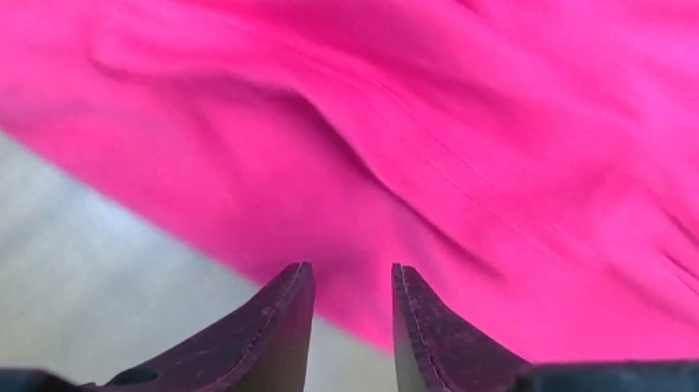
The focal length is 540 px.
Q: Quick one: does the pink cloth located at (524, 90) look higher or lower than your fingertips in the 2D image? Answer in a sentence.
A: In the 2D image, the pink cloth located at (524, 90) appears higher than the fingertips.
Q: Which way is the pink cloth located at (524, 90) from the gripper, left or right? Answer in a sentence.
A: To bring the tool in line with the pink cloth located at (524, 90), nudge it right.
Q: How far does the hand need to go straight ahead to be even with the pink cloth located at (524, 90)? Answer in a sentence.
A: The remaining forward travel before the fingers are even with the pink cloth located at (524, 90) is 5.3 centimeters.
